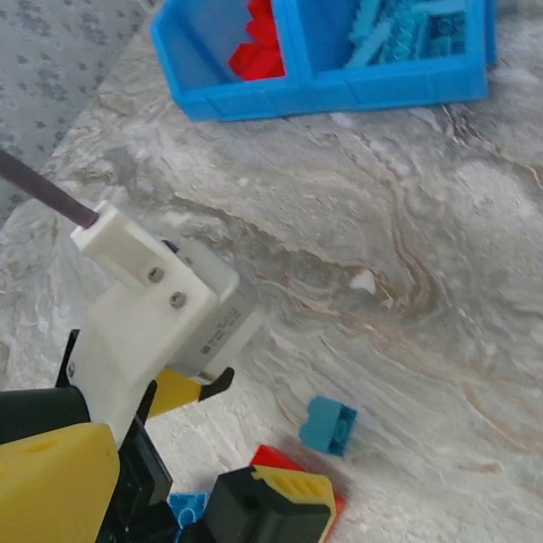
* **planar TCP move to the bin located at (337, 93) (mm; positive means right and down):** (9, -49)
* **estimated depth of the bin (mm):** 383
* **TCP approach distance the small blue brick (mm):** 135
